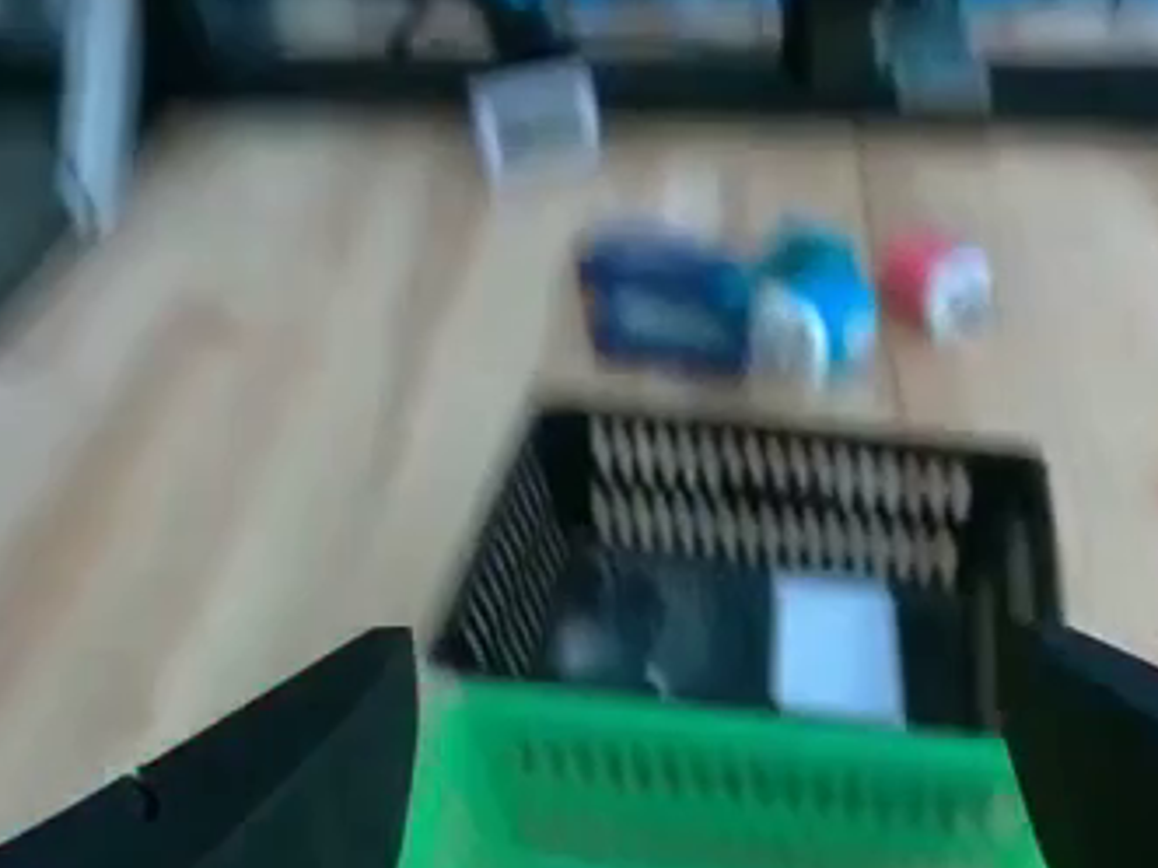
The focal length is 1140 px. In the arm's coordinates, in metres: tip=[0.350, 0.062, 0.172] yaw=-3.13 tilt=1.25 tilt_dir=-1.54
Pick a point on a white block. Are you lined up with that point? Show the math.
White block: at (837, 642)
Spot straight below the gripper: below the image
Error right in the image ≈ 0.039 m
Error up in the image ≈ 0.156 m
Image right, in the arm's axes = (cos(yaw), sin(yaw)) = (cos(-3.13), sin(-3.13)) = (-1.000, -0.012)
Image up, in the arm's axes = (-sin(yaw), cos(yaw)) = (0.012, -1.000)
Move = error right × image right + error up × image up = 0.039 × (-1.000, -0.012) + 0.156 × (0.012, -1.000) = (-0.037, -0.156) m
Target = tip + move = (0.350, 0.062) + (-0.037, -0.156) = (0.313, -0.094) m
Length of the move = √((-0.037)² + (-0.156)²) = 0.160 m
Lined up (within 0.02 m)? 0.160 ≥ 0.02, so no
